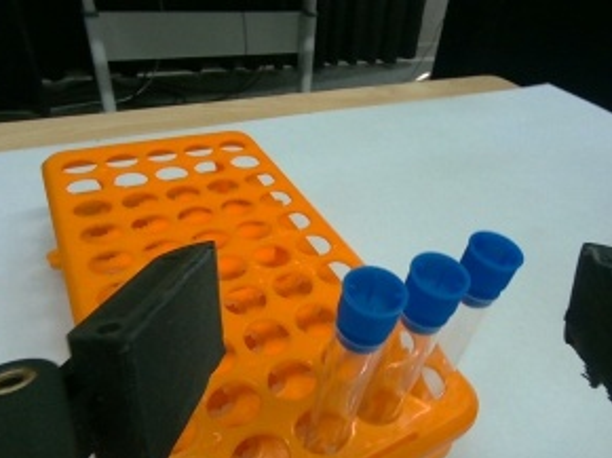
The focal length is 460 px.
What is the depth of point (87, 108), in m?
1.730
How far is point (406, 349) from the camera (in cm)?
13.5
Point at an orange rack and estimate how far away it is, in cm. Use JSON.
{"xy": [153, 195], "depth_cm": 24.8}
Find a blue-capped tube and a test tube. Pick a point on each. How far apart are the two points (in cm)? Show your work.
Blue-capped tube: pixel (492, 256), depth ≈ 13.5 cm
Test tube: pixel (376, 296), depth ≈ 11.5 cm
Gap across the image ≈ 3.6 cm
Depth gap = 13.5 − 11.5 = 2.0 cm
Distance = √(gap across the image² + depth gap²) = √(3.6² + 2.0²) = 4.1 cm
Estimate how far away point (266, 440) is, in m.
0.153
